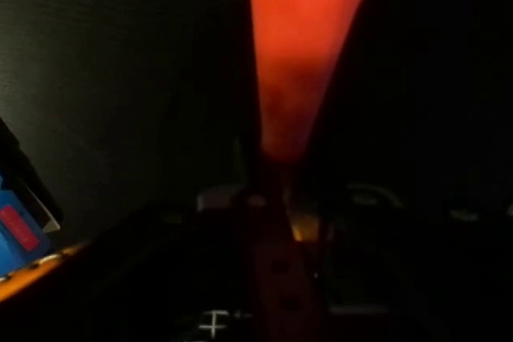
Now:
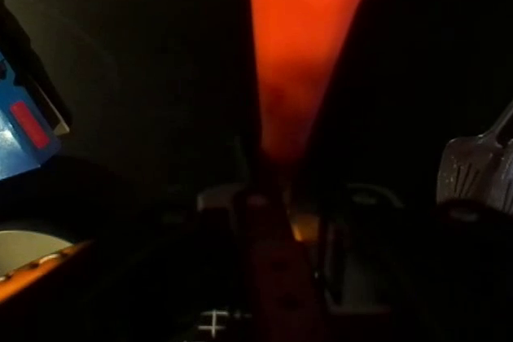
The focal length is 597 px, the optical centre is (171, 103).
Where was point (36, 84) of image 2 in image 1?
[24, 185]
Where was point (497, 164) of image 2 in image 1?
hidden
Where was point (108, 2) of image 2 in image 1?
[98, 105]
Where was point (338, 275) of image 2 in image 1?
on the gripper
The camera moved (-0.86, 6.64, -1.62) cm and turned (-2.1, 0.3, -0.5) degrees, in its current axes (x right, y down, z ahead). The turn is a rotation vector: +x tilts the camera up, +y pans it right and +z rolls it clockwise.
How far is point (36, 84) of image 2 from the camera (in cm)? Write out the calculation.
Same point in image 1: (24, 185)
Lens distortion: small
Corrected for the turn = (24, 185) rotated by (2.1, -0.3, 0.5) degrees = (21, 162)
Disparity in y = 162 - 84 = 78 px
Pixels from centre = 162 - 103 = 59 px
Depth = (focal length × move down - pixels from centre × move ahead) / disparity = (597 × 6.64 - 59 × (-1.62)) / 78 = (3964.08 - (-95.58)) / 78 = 4059.66 / 78 = 52.0 cm
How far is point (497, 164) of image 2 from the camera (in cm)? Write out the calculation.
Same point in image 1: hidden, so can't triangulate
Estimated depth ≈ 58.5 cm
